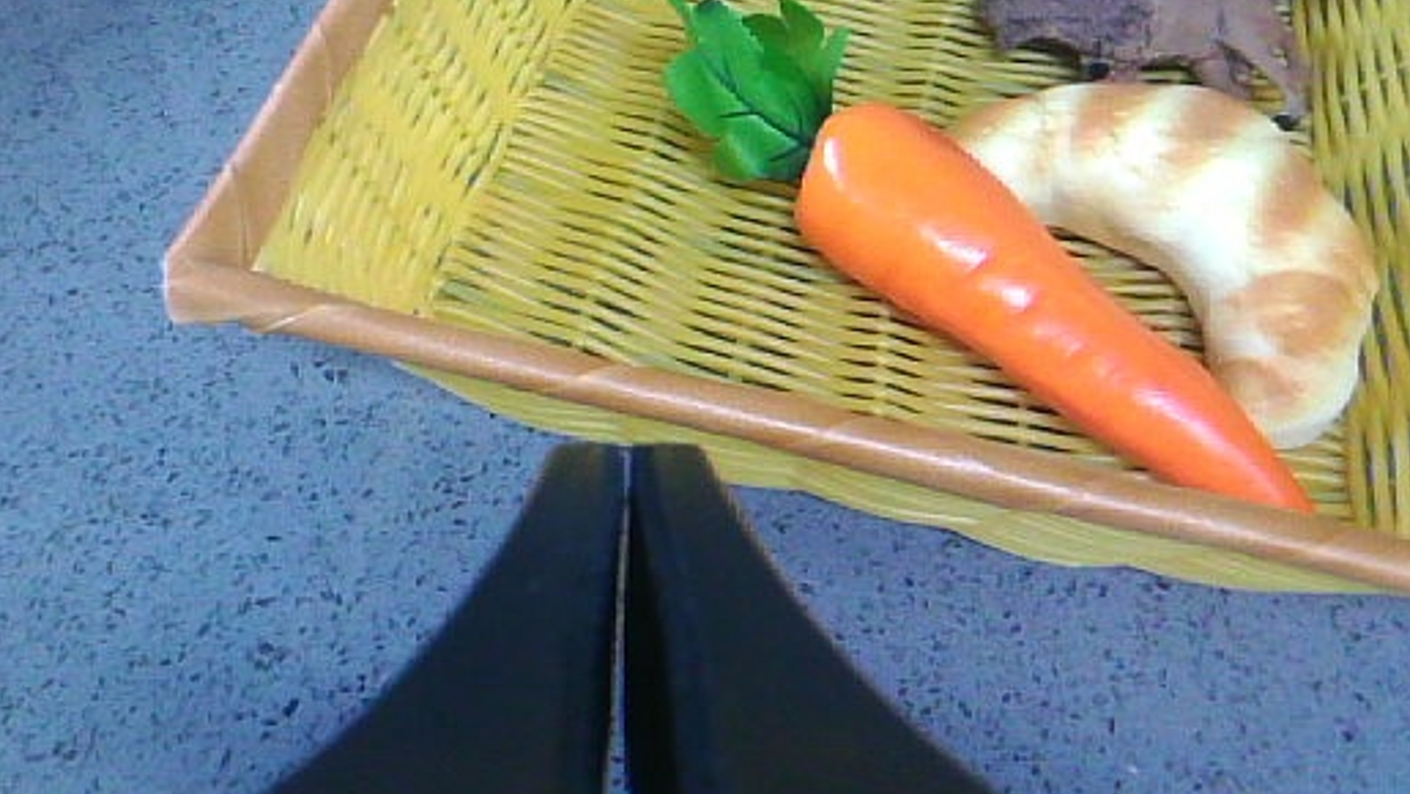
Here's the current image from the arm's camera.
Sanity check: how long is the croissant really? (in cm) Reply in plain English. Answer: I'd put the croissant at 9.3 cm.
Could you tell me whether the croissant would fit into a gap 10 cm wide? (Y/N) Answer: Y.
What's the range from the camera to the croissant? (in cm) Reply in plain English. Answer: Approximately 31.8 cm.
